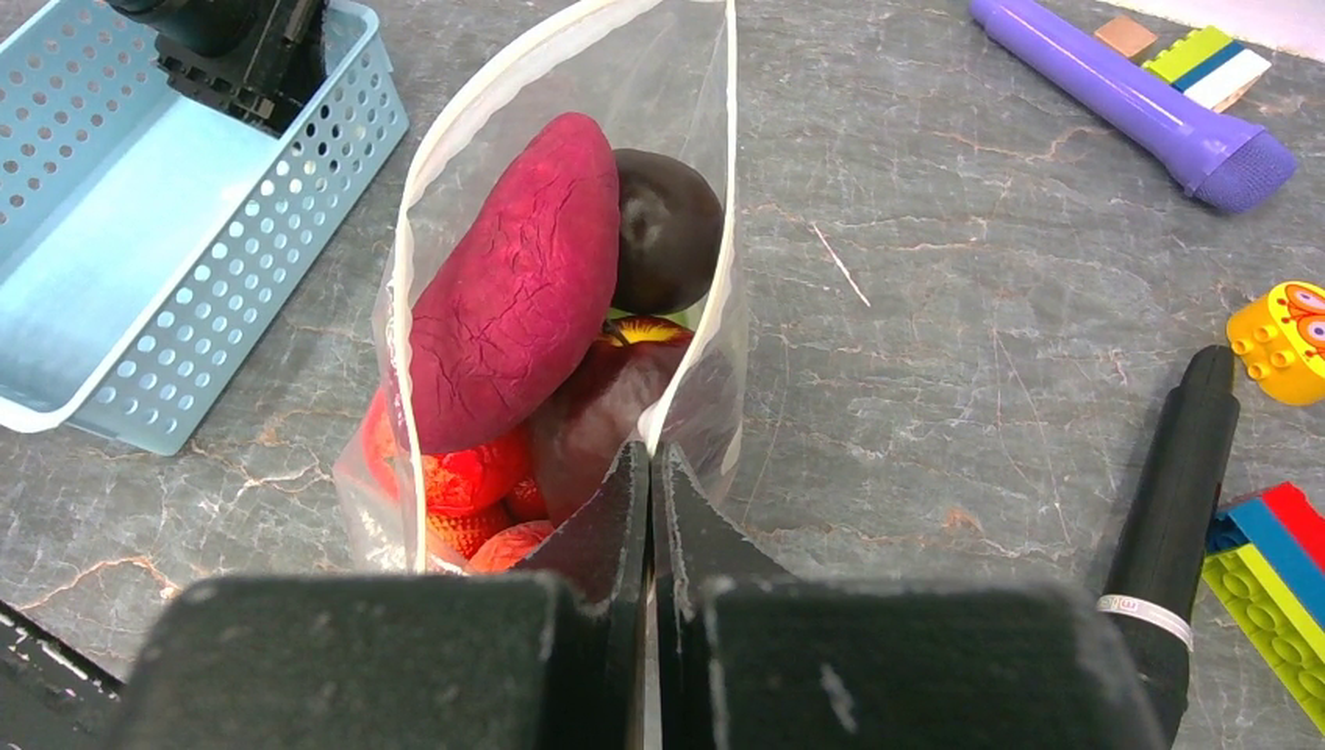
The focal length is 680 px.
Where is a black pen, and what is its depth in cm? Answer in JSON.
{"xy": [1152, 582], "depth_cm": 30.9}
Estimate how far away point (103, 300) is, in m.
0.424
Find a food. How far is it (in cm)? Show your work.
Location: (669, 202)
Opposite edges: (666, 313), (669, 158)
Span in the image = √((669 − 666)² + (313 − 158)²) = 155 px
Real span ≈ 5.4 cm
Depth = focal length × real span / span in the image = 680 × 5.4 / 155 = 23.7 cm
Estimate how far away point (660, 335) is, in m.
0.228
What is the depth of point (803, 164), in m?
0.455
